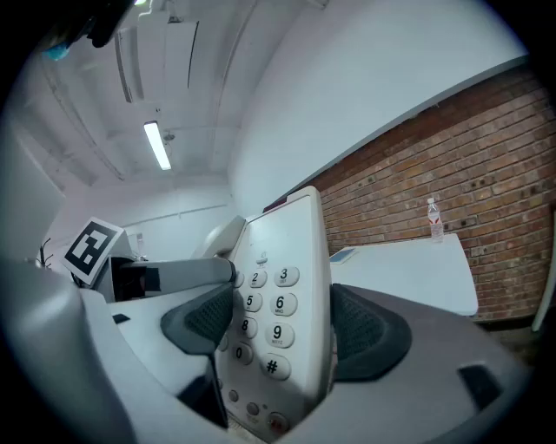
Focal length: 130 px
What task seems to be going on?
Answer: The gripper seems to be grasping or handling a white telephone.
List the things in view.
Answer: I can see a white telephone with a keypad, gripper fingers, a bottle on a white table, a brick wall, a black-and-white square marker and a ceiling light.
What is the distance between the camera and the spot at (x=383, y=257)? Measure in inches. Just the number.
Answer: 23.7
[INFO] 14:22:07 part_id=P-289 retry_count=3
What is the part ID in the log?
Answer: The part ID is P-289.
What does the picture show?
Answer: A wide-angle wrist view shows a gripper around a white push-button telephone in a room with white walls and a section of brick wall.
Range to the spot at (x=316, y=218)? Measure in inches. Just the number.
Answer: 3.9
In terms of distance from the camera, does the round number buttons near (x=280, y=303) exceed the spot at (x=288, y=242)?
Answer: no
